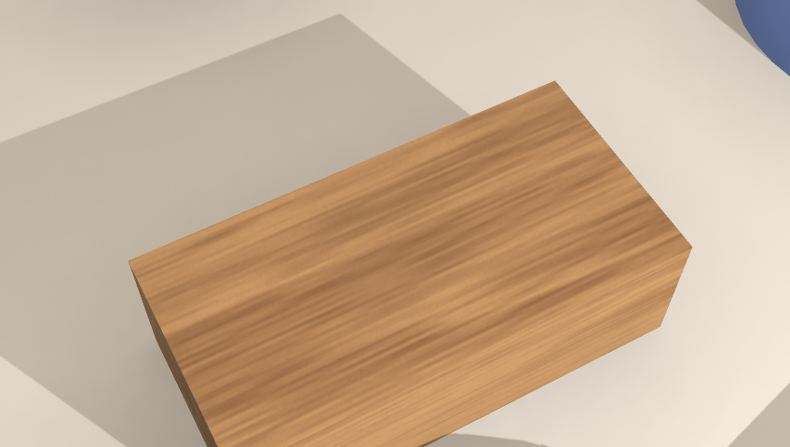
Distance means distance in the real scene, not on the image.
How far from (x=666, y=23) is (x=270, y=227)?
0.14 m

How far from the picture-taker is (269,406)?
0.691 feet

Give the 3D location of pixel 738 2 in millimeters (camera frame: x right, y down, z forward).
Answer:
(96, -62, 316)

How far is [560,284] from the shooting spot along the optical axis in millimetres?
226

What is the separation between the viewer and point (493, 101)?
0.30 m

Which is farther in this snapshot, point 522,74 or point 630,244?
point 522,74

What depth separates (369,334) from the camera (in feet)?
0.72

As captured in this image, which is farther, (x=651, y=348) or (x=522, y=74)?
(x=522, y=74)

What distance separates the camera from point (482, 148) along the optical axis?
24.6 cm

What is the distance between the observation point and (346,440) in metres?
0.22

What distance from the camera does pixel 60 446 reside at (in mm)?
242

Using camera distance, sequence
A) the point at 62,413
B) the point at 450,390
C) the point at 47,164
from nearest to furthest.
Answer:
the point at 450,390
the point at 62,413
the point at 47,164

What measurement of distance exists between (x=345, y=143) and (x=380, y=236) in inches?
2.43

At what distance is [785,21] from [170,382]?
0.594 feet

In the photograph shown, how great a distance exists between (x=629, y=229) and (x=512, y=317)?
0.108 ft

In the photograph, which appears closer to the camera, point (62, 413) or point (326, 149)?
point (62, 413)

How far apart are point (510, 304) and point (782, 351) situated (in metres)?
0.07

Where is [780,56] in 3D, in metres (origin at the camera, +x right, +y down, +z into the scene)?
(0.103, -0.045, 0.302)

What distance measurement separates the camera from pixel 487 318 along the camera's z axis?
8.73 inches

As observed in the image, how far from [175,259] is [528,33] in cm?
13.0

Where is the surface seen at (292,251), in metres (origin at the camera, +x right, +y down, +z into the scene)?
(-0.021, 0.006, 0.230)

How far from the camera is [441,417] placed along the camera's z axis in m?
0.23

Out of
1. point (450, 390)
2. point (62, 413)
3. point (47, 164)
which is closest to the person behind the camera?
point (450, 390)
